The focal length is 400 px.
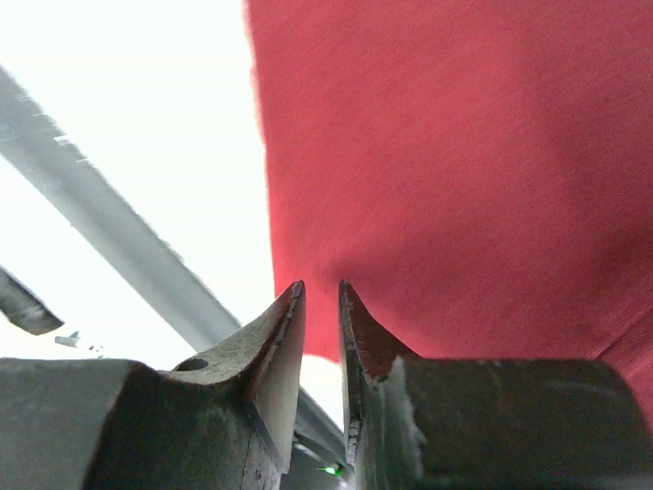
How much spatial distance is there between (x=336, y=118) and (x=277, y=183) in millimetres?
35

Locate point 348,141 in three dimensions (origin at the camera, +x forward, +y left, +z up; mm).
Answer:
(138, -5, 35)

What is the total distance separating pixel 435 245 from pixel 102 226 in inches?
8.80

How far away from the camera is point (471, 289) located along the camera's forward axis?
0.487ft

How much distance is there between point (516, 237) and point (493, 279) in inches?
0.74

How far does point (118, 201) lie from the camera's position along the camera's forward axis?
0.228 meters

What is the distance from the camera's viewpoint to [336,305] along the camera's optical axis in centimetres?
17.8

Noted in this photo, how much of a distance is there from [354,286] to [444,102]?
8.3cm

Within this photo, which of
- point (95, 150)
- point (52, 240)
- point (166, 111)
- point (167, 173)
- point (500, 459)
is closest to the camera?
point (500, 459)

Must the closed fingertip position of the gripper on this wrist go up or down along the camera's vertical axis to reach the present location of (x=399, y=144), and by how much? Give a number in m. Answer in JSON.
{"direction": "up", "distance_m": 0.051}

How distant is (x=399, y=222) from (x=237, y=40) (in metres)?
0.080

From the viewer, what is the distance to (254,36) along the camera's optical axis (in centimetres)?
11.2

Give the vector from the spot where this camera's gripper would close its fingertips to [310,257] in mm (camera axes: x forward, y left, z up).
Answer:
(24, 5, 12)

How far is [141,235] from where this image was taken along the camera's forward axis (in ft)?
0.799

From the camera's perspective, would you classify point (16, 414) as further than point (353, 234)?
No

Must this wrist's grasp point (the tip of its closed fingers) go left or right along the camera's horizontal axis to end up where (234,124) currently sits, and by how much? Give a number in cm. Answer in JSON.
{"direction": "left", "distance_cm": 2.9}

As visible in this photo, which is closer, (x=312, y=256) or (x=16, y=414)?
(x=16, y=414)

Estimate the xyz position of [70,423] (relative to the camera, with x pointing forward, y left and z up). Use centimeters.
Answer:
(3.1, 2.1, -1.4)

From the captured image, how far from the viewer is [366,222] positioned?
0.506 ft

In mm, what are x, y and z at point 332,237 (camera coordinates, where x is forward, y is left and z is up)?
(164, 1, 2)

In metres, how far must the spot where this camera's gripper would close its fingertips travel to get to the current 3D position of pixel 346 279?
0.024

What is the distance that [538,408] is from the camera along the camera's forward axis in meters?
0.031

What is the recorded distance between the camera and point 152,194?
0.666 feet

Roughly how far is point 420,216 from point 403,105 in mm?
40

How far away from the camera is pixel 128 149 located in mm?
186

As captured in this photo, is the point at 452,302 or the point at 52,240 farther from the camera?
the point at 52,240

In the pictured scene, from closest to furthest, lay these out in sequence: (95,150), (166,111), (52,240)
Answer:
1. (166,111)
2. (95,150)
3. (52,240)
